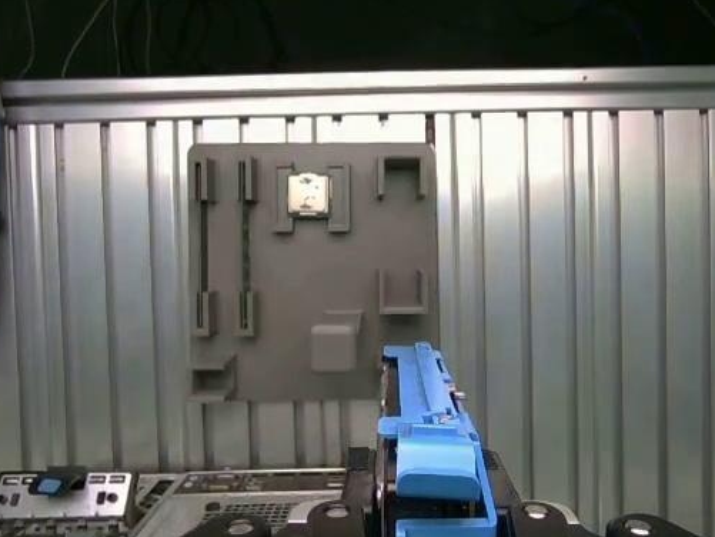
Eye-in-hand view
fixture tray pixel:
x=314, y=274
pixel x=123, y=186 distance from lens:
49 cm
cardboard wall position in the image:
not in the image
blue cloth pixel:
no blue cloth in view
camera-to-disk distance:
17 cm
